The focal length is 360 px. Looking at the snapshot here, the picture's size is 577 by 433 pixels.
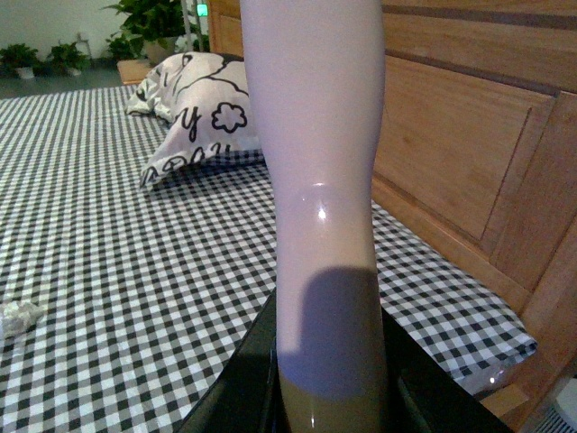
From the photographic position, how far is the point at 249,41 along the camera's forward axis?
0.317ft

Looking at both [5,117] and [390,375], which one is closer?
[390,375]

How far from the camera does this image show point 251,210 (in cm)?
63.9

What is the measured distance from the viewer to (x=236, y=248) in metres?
0.548

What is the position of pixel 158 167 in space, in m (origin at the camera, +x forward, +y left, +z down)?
(0.654, 0.239, -0.097)

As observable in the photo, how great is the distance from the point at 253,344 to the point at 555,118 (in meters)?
0.432

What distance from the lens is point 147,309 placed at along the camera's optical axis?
1.450 feet

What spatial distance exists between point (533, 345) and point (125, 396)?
457 millimetres

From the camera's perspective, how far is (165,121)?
1.006 meters

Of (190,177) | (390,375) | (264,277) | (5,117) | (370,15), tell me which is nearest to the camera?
(390,375)

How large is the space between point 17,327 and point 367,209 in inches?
18.67

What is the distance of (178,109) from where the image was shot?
702 mm

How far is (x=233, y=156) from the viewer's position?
2.456 ft

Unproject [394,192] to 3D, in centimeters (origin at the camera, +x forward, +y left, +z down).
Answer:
(63.1, -18.6, -4.9)

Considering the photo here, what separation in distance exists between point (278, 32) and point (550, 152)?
0.406 metres

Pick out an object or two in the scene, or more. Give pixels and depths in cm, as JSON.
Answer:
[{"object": "pale brush handle", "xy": [319, 181], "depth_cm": 8.1}]

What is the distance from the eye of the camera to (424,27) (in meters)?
0.493

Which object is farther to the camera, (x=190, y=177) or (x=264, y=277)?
(x=190, y=177)
